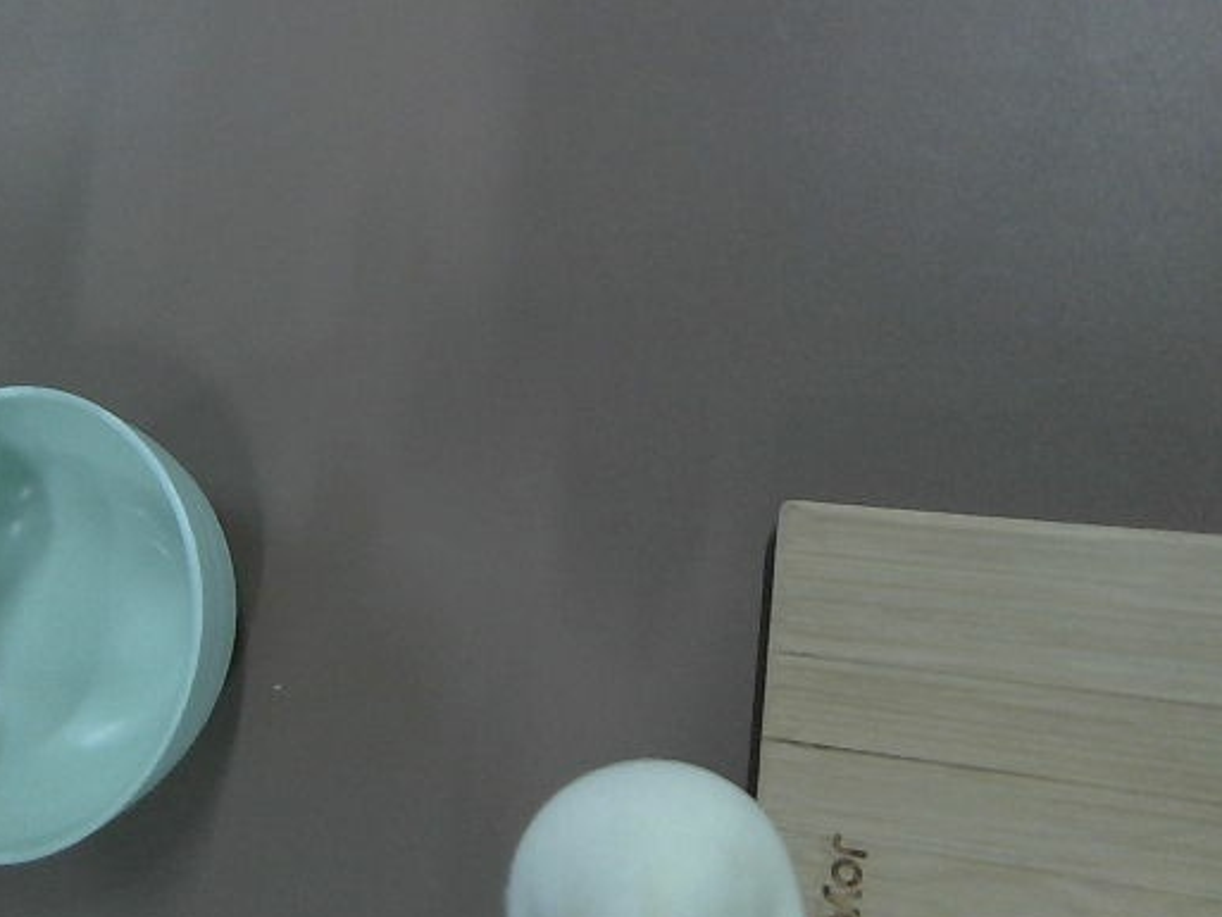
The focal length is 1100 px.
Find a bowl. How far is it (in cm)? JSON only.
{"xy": [67, 546], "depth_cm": 36.0}
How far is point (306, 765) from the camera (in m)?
0.34
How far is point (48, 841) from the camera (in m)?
0.30
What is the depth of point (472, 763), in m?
0.33
